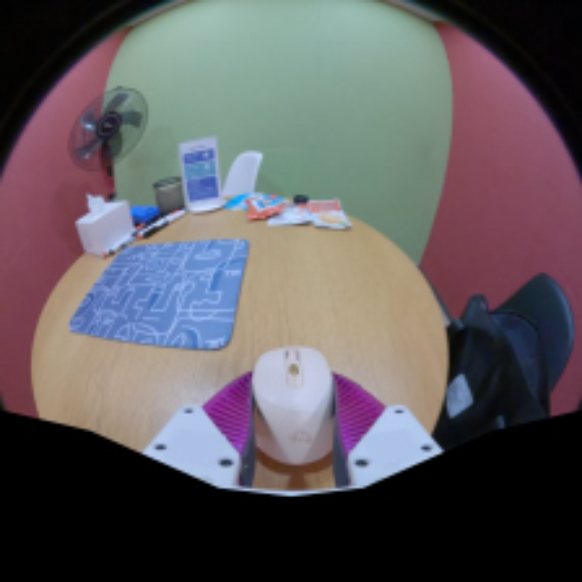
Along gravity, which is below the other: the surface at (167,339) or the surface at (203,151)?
The surface at (167,339)
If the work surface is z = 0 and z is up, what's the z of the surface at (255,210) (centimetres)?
2.1 cm
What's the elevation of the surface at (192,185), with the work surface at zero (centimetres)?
7.6 cm
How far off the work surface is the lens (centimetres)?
20.8 cm
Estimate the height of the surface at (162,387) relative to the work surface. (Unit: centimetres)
0.0 cm
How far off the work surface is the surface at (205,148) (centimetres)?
17.1 cm
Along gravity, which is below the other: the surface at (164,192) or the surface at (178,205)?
The surface at (178,205)
